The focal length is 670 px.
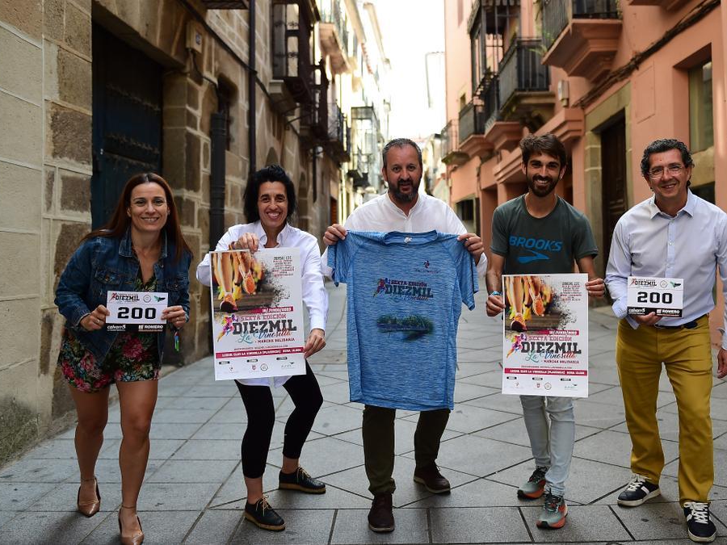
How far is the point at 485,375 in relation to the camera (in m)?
6.32

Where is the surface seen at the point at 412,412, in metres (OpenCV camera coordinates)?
(0.36, 1.02, 4.87)

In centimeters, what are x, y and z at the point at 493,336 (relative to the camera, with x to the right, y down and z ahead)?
(174, 86, 895)

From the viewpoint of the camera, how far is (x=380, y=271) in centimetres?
290

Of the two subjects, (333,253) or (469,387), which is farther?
(469,387)

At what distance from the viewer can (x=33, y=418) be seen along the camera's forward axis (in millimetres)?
4266

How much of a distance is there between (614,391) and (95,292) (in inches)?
164

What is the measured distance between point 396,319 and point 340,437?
172cm

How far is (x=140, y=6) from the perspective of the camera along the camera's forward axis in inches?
233

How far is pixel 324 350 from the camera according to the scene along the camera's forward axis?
25.8ft

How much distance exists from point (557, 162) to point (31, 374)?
335cm

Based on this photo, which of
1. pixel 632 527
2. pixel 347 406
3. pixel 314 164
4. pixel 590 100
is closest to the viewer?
pixel 632 527

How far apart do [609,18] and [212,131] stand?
5.84 metres

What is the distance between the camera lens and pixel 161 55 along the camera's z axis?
657 cm

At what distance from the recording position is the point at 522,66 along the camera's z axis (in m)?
12.9

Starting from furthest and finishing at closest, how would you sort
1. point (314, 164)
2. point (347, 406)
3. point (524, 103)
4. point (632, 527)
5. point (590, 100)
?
point (314, 164) → point (524, 103) → point (590, 100) → point (347, 406) → point (632, 527)

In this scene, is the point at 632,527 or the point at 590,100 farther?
the point at 590,100

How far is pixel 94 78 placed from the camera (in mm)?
5793

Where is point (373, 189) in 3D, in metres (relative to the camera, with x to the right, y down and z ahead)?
(0.62, -4.95, 40.11)

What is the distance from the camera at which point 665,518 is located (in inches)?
113

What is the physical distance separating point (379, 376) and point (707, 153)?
6319 millimetres

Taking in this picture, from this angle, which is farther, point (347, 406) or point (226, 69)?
point (226, 69)

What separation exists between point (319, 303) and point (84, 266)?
3.21 ft
